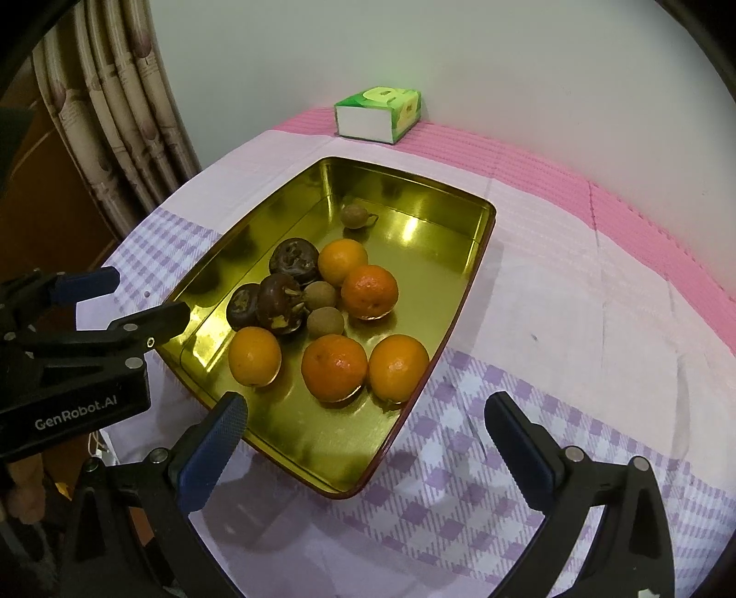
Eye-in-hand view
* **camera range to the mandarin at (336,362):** 0.153 meters
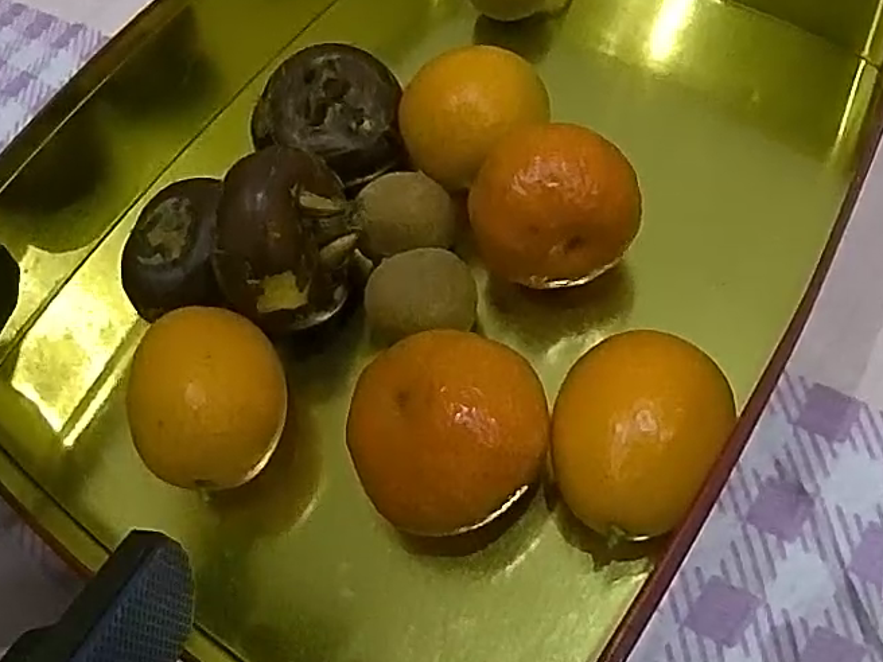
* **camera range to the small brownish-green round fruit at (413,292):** 0.178 meters
